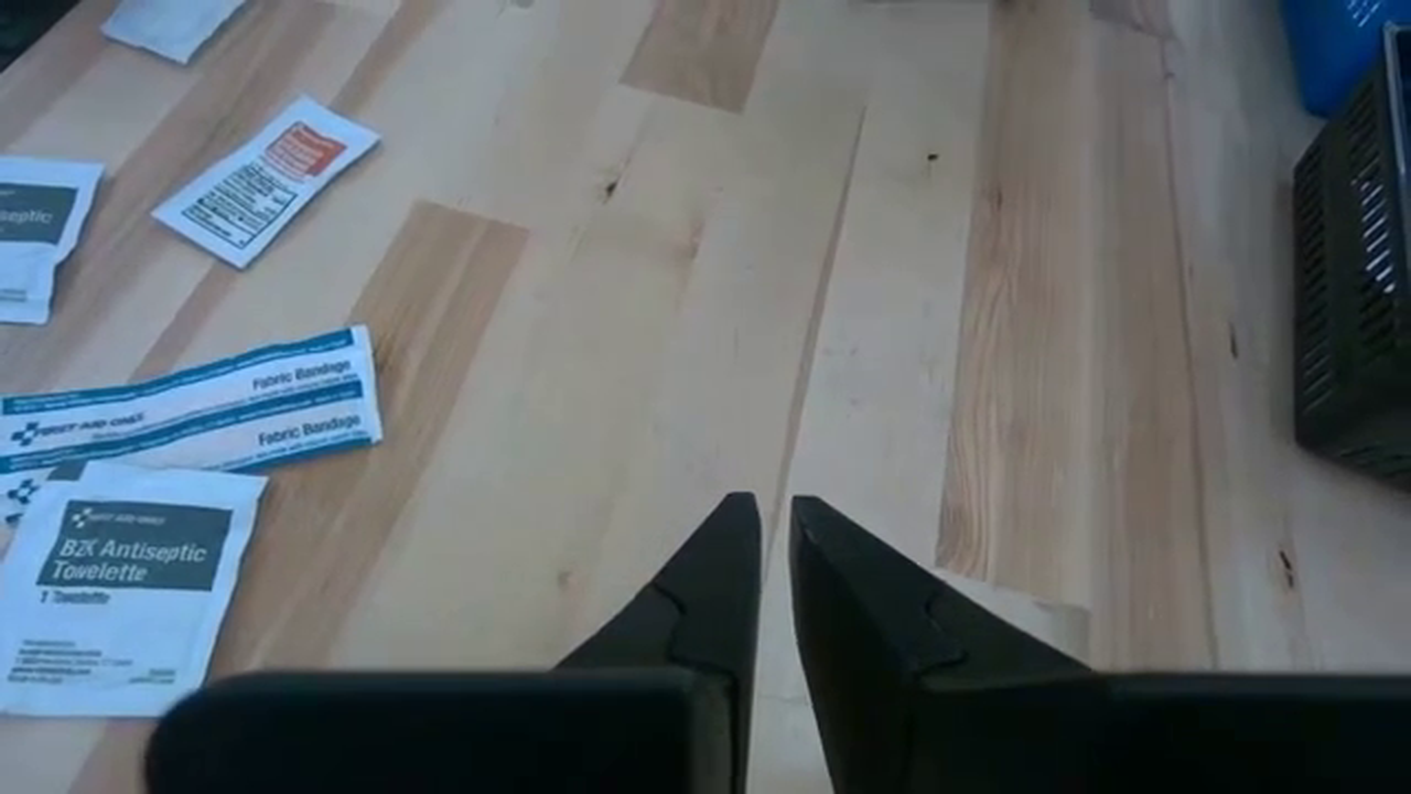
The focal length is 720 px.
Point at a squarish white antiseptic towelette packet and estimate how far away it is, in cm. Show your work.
Position in the image: (120, 572)
Edge pixels: (116, 716), (137, 468)
Size in the image = √((137 − 116)² + (716 − 468)²) = 249 px
Real size ≈ 5.7 cm
Depth = focal length × real size / size in the image = 720 × 5.7 / 249 = 16.5 cm
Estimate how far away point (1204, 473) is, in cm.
21.3
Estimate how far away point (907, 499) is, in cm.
19.8
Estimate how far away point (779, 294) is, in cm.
22.4
